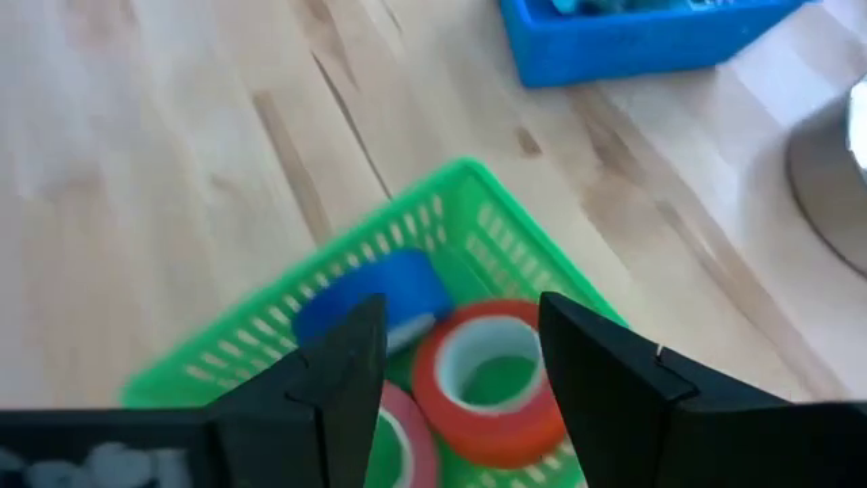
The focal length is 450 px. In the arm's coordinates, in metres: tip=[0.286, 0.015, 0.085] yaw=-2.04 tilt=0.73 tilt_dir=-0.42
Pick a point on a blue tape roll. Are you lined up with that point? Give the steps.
Blue tape roll: at (403, 282)
Where the gripper would land, going straight down: (465, 355)
Gap right in the image ≈ -0.023 m
Gap up in the image ≈ 0.021 m
Image right, in the arm's axes = (cos(yaw), sin(yaw)) = (cos(-2.04), sin(-2.04)) = (-0.452, -0.892)
Image up, in the arm's axes = (-sin(yaw), cos(yaw)) = (0.892, -0.452)
Move = gap right * image right + gap up * image up = -0.023 * (-0.452, -0.892) + 0.021 * (0.892, -0.452) = (0.029, 0.011) m
New position = tip + move = (0.286, 0.015) + (0.029, 0.011) = (0.315, 0.026) m
Distance to move = sqrt(0.029^2 + 0.011^2) = 0.031 m
Lined up (within 0.02 m)? 0.031 >= 0.02, so no
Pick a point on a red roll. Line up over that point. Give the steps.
Red roll: at (495, 369)
Where the gripper would land, going straight down: (465, 355)
Gap right in the image ≈ 0.013 m
Gap up in the image ≈ -0.004 m
Image right, in the arm's axes = (cos(yaw), sin(yaw)) = (cos(-2.04), sin(-2.04)) = (-0.452, -0.892)
Image up, in the arm's axes = (-sin(yaw), cos(yaw)) = (0.892, -0.452)
Move = gap right * image right + gap up * image up = 0.013 * (-0.452, -0.892) + (-0.004) * (0.892, -0.452) = (-0.009, -0.010) m
New position = tip + move = (0.286, 0.015) + (-0.009, -0.010) = (0.277, 0.005) m
Distance to move = sqrt((-0.009)^2 + (-0.010)^2) = 0.013 m
Lined up already (within 0.02 m)? 0.013 < 0.02, so yes
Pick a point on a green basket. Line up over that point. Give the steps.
Green basket: at (447, 216)
Where the gripper would land, going straight down: (465, 355)
Gap right in the image ≈ -0.007 m
Gap up in the image ≈ 0.058 m
Image right, in the arm's axes = (cos(yaw), sin(yaw)) = (cos(-2.04), sin(-2.04)) = (-0.452, -0.892)
Image up, in the arm's axes = (-sin(yaw), cos(yaw)) = (0.892, -0.452)
Move = gap right * image right + gap up * image up = -0.007 * (-0.452, -0.892) + 0.058 * (0.892, -0.452) = (0.055, -0.020) m
New position = tip + move = (0.286, 0.015) + (0.055, -0.020) = (0.341, -0.005) m
Distance to move = sqrt(0.055^2 + (-0.020)^2) = 0.059 m
Lined up already (within 0.02 m)? 0.059 >= 0.02, so no
